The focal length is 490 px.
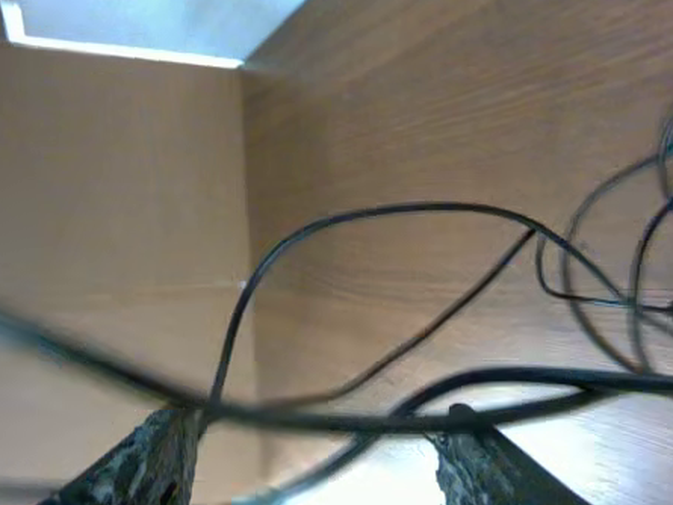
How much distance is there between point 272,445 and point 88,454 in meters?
0.313

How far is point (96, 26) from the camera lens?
75.0 centimetres

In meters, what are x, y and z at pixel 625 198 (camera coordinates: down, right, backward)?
(-0.036, 0.194, -0.332)

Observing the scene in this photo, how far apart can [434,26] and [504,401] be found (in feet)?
1.174

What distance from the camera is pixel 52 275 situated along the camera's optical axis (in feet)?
2.584

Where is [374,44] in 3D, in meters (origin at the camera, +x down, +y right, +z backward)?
(-0.242, 0.044, -0.568)

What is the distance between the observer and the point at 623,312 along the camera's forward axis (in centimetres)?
33.7

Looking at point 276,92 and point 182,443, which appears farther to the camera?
point 276,92

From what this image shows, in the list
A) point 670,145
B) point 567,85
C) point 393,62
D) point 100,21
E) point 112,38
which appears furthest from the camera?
point 112,38

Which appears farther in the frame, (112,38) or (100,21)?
(112,38)

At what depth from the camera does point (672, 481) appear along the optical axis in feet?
1.041

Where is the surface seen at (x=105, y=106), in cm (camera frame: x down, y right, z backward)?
(-25.2, -39.9, -82.9)

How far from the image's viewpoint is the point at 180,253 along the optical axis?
0.889 meters

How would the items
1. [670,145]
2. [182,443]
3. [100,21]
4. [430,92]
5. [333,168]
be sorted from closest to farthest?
[182,443] < [670,145] < [430,92] < [333,168] < [100,21]

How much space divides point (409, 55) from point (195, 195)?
52.6 centimetres

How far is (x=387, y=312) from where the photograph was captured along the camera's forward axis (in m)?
0.572

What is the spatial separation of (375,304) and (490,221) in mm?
204

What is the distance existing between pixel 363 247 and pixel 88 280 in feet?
1.633

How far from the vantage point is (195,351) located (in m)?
0.899

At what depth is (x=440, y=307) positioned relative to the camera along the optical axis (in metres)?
0.495

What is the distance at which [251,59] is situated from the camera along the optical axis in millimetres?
898

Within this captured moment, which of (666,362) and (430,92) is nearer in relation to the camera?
(666,362)

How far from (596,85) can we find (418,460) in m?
0.407
